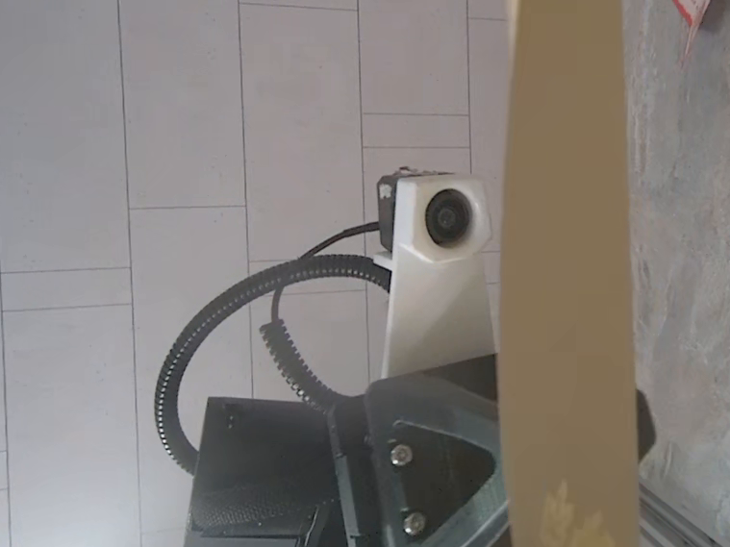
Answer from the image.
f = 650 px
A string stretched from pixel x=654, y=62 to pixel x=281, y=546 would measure 56.0cm.
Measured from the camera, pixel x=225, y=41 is 76.9cm away.
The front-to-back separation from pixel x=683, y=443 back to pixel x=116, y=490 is 19.5cm.
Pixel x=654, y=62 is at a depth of 63.0cm.
